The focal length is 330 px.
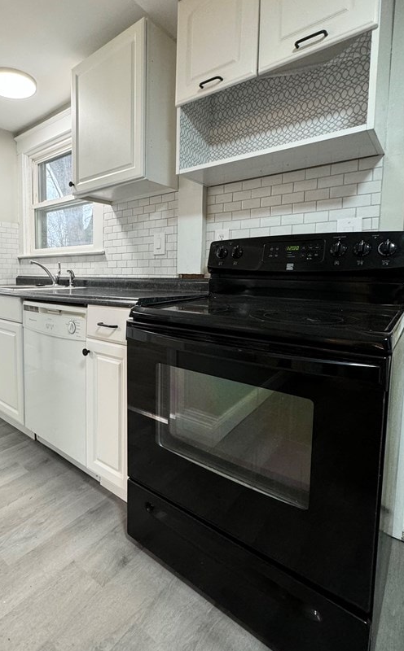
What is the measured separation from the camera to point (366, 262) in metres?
1.18

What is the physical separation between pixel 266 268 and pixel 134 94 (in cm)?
113

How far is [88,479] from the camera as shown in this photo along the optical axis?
1.70m

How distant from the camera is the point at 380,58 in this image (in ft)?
3.47

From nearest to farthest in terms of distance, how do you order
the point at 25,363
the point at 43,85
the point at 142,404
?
1. the point at 142,404
2. the point at 25,363
3. the point at 43,85

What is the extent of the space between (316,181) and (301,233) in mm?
242

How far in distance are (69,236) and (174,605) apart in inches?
101

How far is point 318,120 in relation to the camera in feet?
4.48

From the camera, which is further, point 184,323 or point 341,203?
point 341,203

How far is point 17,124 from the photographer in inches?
109

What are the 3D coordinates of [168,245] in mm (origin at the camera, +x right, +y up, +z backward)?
(-210, 502, -1980)

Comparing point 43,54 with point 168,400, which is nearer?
point 168,400

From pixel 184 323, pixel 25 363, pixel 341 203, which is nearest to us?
pixel 184 323

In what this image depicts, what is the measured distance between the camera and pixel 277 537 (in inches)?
34.3

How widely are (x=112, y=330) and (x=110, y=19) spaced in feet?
5.51

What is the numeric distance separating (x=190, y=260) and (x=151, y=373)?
875 millimetres

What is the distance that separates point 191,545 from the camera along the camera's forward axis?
1085 mm

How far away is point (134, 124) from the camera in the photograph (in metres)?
1.59

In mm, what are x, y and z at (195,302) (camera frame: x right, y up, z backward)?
(-29, 97, -1282)

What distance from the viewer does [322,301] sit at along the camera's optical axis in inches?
49.2

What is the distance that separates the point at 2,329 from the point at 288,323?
1.81m

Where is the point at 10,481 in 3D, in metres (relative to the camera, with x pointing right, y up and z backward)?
(-0.94, -0.75, -1.66)
